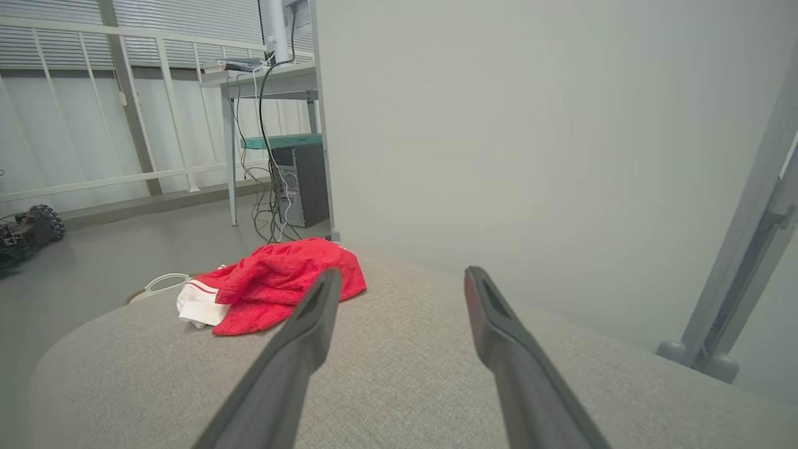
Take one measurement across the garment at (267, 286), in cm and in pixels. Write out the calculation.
Actual size: about 17.0 cm
Endpoints: (219, 304), (353, 255)
Size in pixels = sqrt((353 - 219)^2 + (304 - 255)^2) = 143 px
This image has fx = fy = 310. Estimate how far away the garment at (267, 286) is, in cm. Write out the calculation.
Depth = focal length * actual size / size in pixels = 310 * 17.0 / 143 = 36.9 cm
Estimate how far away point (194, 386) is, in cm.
28.5
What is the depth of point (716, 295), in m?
0.462
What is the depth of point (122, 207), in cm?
156.4
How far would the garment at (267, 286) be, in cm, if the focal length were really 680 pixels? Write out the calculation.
Depth = focal length * actual size / size in pixels = 680 * 17.0 / 143 = 80.8 cm
